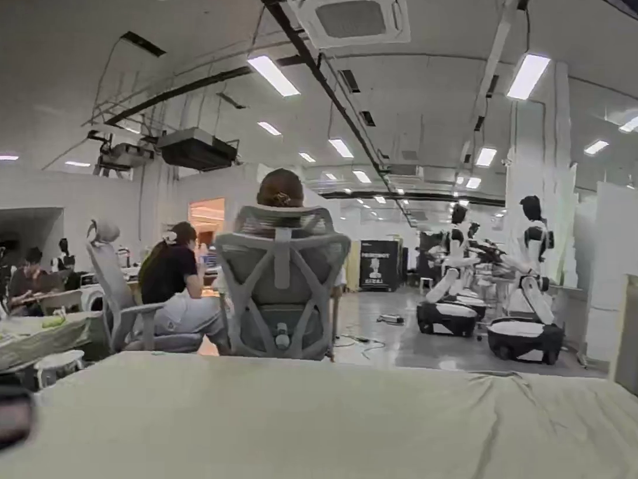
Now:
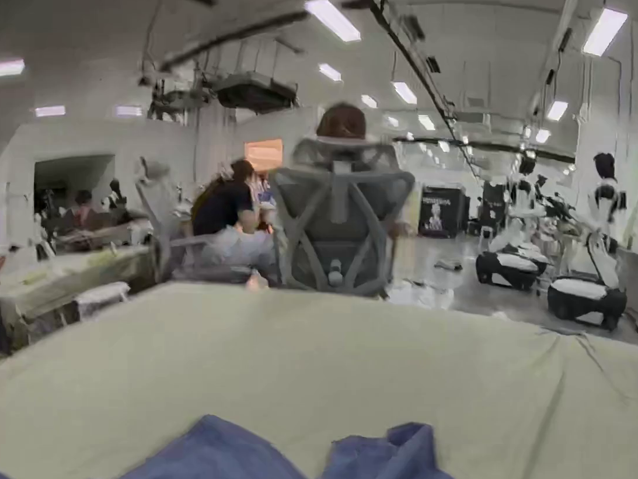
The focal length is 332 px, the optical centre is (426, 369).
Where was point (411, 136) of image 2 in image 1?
[348, 191]
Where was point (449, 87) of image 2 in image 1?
[384, 141]
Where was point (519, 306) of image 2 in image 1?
[461, 352]
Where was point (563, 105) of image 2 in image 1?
[492, 151]
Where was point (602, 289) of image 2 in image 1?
[539, 326]
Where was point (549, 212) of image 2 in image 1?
[482, 258]
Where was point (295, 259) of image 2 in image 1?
[243, 324]
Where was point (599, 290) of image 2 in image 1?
[536, 328]
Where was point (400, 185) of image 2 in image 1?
[338, 248]
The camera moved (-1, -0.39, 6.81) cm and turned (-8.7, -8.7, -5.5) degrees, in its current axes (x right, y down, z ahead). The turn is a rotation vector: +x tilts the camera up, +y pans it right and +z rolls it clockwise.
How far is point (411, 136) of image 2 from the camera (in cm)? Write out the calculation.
In image 1: (348, 191)
Lens distortion: too large to triangulate
Depth by eye ≈ 651.8 cm
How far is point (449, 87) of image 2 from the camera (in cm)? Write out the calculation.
In image 1: (384, 141)
Lens distortion: too large to triangulate
Depth by eye ≈ 588.6 cm
